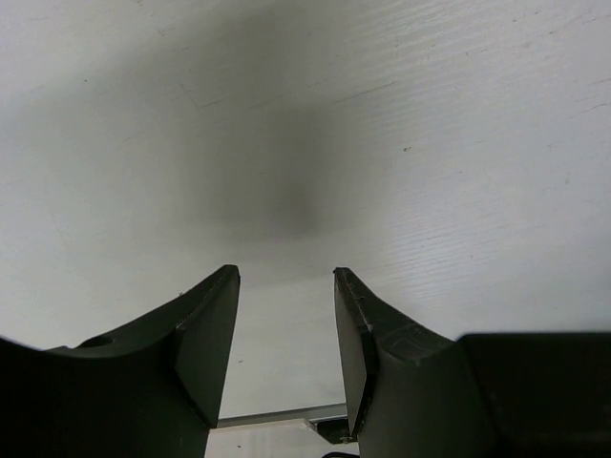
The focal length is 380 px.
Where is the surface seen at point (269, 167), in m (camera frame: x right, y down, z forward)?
(-0.011, -0.026, 0.150)

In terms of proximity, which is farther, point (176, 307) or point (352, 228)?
point (352, 228)

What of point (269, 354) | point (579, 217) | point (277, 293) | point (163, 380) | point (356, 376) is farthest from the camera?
point (269, 354)

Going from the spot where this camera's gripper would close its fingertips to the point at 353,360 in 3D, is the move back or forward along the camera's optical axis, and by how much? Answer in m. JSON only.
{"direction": "back", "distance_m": 0.051}

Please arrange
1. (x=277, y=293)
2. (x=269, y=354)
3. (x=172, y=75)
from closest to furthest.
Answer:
(x=172, y=75) < (x=277, y=293) < (x=269, y=354)

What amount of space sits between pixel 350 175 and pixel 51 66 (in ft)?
0.361

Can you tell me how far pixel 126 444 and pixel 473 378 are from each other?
0.060 m

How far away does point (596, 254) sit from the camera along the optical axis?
0.653 feet

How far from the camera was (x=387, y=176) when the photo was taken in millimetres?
155

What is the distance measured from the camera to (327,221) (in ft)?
0.575

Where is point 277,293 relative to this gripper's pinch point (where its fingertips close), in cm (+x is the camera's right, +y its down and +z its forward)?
(-0.7, 1.9, 7.2)

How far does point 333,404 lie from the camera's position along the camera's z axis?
38.5 cm

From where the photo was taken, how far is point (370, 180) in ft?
0.514

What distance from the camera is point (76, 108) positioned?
12.8 cm

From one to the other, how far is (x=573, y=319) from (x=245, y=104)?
26.3 centimetres

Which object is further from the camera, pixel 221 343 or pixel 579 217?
pixel 579 217

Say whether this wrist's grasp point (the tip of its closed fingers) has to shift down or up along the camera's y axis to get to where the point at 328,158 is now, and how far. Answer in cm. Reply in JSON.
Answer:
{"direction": "up", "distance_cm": 4.6}

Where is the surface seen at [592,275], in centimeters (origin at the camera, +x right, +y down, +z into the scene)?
(17.0, 2.5, 21.4)

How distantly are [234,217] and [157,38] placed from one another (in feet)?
0.263

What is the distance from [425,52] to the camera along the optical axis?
11.6 centimetres

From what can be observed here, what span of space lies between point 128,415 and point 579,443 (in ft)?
0.203

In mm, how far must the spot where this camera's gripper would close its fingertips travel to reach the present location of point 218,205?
45

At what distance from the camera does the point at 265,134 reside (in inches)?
5.44

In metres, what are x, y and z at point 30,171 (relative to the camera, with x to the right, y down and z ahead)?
(-0.107, -0.025, 0.148)

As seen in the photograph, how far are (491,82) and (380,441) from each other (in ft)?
0.378

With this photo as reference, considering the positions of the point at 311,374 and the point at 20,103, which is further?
the point at 311,374

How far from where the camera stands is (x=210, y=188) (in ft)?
0.517
